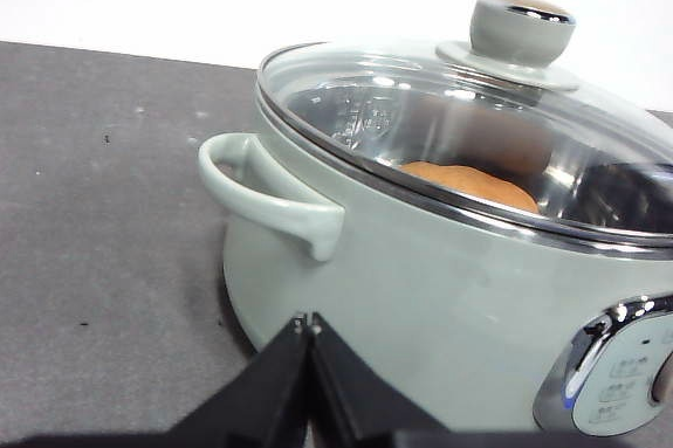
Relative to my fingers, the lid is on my right.
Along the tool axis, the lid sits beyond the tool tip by 0.219 m.
